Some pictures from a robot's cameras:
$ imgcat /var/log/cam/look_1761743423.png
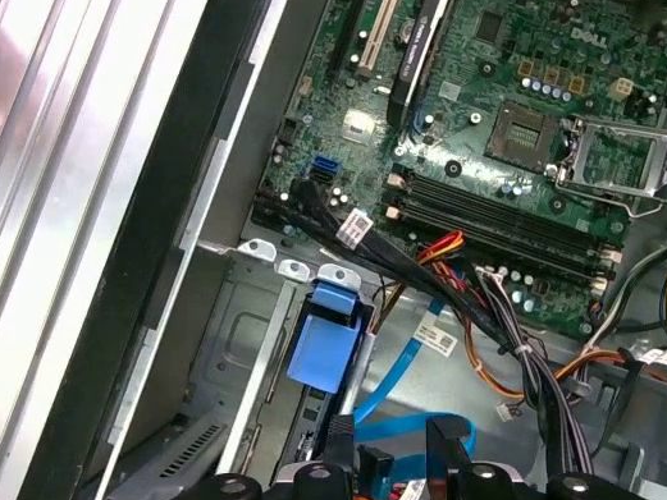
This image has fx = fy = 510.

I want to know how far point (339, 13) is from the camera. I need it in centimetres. 35 cm.
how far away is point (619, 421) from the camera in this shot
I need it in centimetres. 27 cm.
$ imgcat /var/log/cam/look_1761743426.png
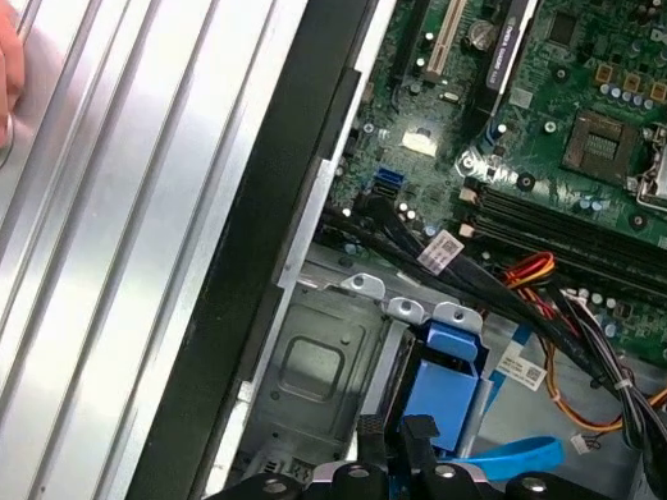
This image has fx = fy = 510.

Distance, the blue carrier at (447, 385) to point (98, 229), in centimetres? 27 cm.
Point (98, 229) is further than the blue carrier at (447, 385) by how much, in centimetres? 17 cm.
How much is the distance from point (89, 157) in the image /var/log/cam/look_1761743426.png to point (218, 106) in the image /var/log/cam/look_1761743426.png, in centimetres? 9 cm.
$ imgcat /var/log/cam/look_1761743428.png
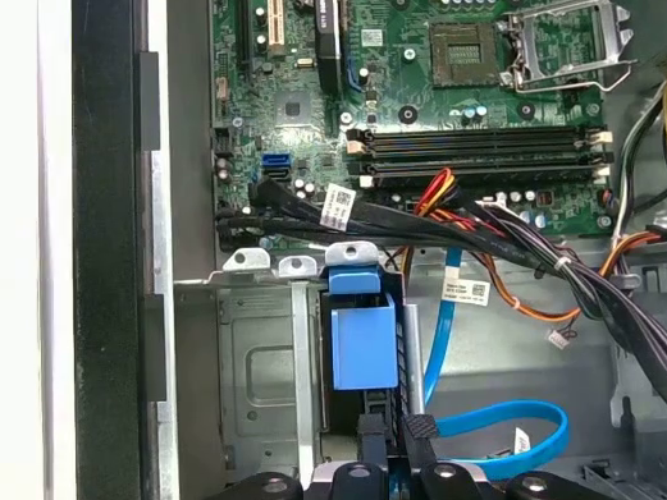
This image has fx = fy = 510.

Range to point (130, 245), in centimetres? 15 cm.
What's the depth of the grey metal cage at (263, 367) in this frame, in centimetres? 32 cm.
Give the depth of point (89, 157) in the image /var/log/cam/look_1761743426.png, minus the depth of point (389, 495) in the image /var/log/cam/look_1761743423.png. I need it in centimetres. 14 cm.
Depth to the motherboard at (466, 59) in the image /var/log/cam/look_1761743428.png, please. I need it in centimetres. 32 cm.
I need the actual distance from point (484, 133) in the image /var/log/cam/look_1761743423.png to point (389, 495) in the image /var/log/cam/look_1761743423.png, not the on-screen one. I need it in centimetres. 24 cm.
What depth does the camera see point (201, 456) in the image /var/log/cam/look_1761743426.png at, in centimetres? 16 cm.
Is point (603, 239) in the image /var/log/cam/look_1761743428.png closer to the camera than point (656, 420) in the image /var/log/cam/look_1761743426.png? No.
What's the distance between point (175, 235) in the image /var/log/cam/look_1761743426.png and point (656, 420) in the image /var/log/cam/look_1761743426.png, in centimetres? 30 cm.
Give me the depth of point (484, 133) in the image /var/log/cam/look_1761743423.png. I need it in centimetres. 34 cm.
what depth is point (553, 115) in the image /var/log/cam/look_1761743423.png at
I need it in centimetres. 34 cm.
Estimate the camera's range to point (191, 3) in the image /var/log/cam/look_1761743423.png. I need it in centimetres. 38 cm.
